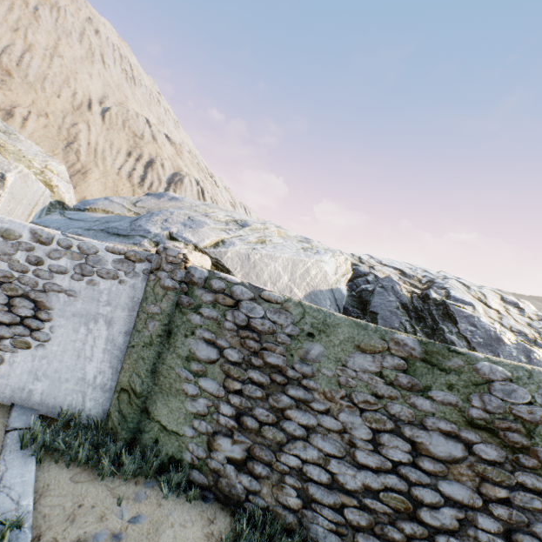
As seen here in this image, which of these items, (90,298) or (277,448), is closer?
(277,448)

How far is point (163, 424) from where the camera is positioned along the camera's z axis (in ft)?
13.6

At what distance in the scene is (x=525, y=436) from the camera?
3.03m

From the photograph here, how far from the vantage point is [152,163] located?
3448 centimetres

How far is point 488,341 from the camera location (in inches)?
210

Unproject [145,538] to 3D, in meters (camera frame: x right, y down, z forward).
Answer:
(-1.39, 2.97, 3.06)

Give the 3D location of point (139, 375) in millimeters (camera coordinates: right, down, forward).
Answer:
(-2020, 1610, 4272)

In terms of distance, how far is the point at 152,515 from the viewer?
335 cm

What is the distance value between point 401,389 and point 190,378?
9.53 feet

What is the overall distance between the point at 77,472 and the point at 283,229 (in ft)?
29.8

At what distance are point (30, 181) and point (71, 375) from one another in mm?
6220

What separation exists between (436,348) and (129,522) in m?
4.15

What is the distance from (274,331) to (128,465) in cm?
275

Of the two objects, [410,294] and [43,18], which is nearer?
[410,294]

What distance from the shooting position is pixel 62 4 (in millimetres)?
47393

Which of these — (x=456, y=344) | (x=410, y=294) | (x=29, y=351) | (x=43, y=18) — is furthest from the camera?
(x=43, y=18)

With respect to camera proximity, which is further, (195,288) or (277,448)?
(195,288)

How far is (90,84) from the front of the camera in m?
41.1

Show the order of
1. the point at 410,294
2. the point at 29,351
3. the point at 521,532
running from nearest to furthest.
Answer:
the point at 521,532
the point at 29,351
the point at 410,294

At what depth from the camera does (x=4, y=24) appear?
34042 millimetres

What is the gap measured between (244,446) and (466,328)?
16.0ft

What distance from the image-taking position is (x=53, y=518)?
301 centimetres

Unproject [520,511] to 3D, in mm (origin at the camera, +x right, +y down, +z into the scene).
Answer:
(2698, 2597, 2964)
